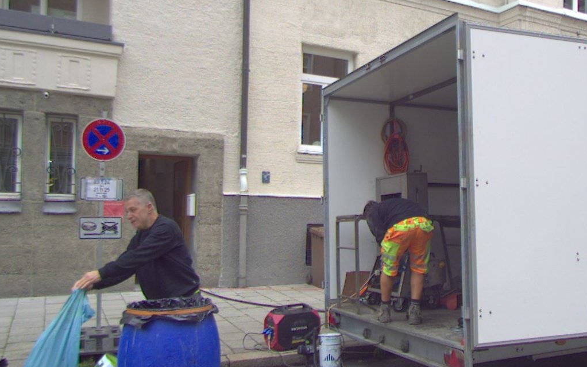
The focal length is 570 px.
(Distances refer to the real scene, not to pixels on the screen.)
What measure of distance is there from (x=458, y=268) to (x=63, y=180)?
742 centimetres

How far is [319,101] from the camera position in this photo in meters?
6.39

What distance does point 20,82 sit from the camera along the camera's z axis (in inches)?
353

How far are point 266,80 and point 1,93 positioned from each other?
423 cm

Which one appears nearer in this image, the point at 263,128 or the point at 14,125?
the point at 14,125

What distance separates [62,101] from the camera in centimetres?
917

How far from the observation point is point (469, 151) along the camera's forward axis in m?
3.98

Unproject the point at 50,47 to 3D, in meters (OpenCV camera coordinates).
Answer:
(-3.70, -2.01, 9.11)

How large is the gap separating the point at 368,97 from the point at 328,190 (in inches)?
46.8

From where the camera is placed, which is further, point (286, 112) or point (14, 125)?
point (286, 112)

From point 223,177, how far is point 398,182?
4677 mm

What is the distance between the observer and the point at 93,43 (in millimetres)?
9322

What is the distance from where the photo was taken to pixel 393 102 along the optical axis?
669 cm

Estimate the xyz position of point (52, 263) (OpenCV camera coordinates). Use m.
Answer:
(-3.69, 1.19, 9.10)

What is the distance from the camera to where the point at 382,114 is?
262 inches

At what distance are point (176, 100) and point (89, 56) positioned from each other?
4.89ft

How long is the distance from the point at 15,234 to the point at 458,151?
7442mm

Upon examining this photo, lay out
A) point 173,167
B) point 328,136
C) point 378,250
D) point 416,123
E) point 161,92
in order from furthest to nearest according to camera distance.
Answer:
point 173,167 > point 161,92 > point 416,123 > point 328,136 > point 378,250

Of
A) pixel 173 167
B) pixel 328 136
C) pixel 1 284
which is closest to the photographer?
pixel 328 136

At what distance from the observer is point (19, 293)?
8959 millimetres

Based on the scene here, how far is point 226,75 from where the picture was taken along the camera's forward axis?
33.9 feet

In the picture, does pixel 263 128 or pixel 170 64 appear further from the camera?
pixel 263 128

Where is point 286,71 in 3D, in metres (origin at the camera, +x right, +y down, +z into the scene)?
(-0.10, -2.04, 10.82)
